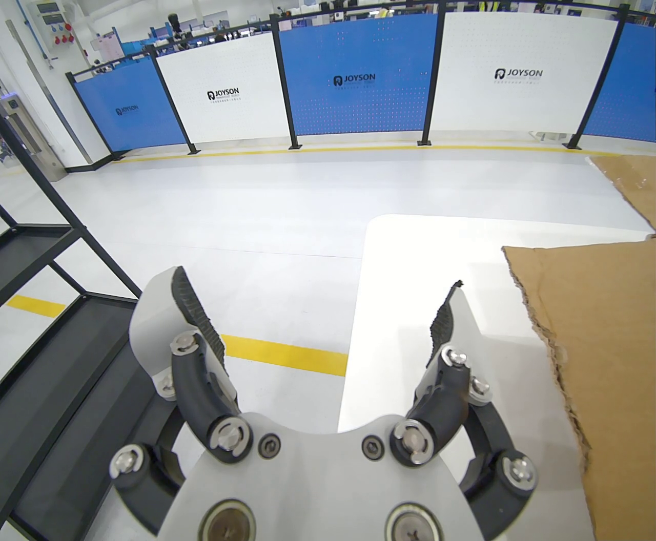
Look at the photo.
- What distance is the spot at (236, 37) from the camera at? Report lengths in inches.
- About 90.1 inches
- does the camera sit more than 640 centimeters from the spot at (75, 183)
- No
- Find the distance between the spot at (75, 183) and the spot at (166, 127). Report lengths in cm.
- About 137.5 centimeters
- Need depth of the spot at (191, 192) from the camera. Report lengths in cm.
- About 224.9 centimeters
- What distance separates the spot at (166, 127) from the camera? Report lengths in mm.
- About 2963 millimeters
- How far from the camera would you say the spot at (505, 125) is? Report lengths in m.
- About 2.204 meters
